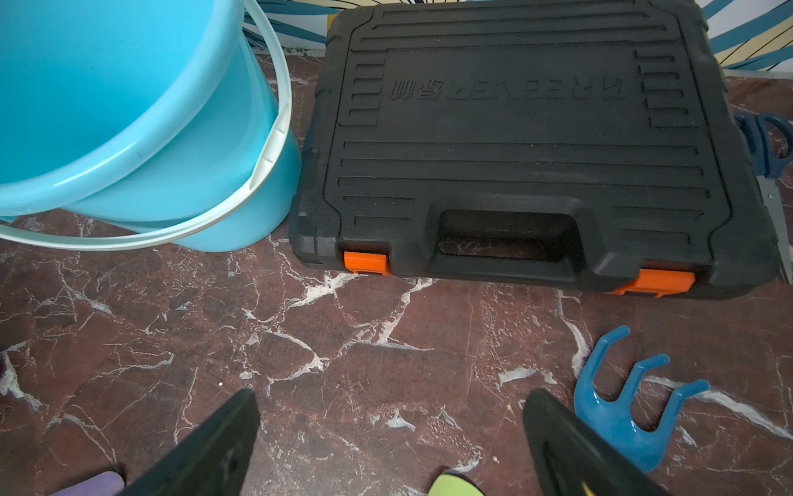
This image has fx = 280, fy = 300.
Operator: After spinning the image a full circle, would the blue fork-rake at (622, 408) lie left or right of centre?
1: left
2: right
Robot: 2: right
Operator: To close the sideways distance to the blue fork-rake at (622, 408), should the arm shift left or right as seen by the wrist camera?
1: right
2: left
Robot: 1: right
